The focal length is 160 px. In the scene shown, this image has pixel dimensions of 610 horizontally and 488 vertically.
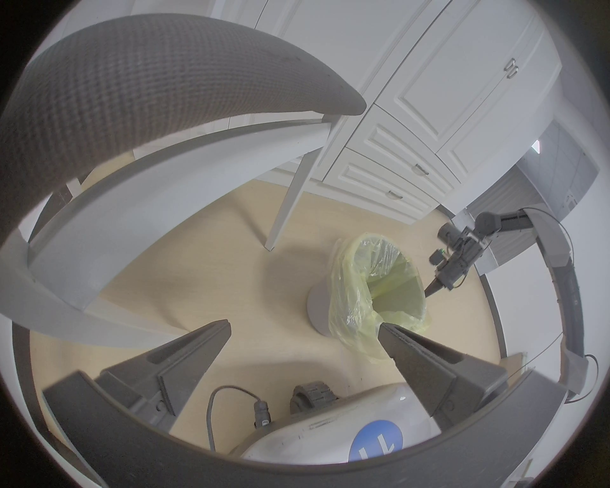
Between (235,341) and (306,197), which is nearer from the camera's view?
(235,341)

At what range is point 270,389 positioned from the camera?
0.305 meters

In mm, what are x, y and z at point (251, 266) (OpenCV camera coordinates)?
(-150, 63, 452)

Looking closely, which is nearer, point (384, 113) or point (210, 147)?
point (210, 147)

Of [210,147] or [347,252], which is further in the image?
[347,252]

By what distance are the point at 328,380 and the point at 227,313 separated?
323 mm

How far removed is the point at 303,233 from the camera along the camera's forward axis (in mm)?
602

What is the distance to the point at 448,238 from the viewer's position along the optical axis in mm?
345

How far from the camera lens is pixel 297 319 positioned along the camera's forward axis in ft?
1.403

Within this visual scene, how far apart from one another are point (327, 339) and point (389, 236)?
669mm

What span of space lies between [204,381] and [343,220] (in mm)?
745

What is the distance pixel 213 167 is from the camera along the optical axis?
0.084 m

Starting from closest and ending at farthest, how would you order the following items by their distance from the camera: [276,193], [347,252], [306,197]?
[347,252] → [276,193] → [306,197]

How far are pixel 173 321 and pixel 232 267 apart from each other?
20.4 centimetres

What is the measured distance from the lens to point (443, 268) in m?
0.335

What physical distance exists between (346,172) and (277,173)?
11.21 inches

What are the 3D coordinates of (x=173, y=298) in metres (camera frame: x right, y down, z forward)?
(-0.316, 0.129, 0.321)

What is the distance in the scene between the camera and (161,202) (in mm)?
63

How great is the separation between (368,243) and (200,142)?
331mm

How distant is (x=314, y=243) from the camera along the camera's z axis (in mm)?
598

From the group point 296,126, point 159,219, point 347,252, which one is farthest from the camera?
point 347,252

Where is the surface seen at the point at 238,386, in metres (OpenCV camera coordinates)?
(-0.150, 0.320, 0.282)

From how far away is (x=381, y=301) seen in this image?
1.290 ft
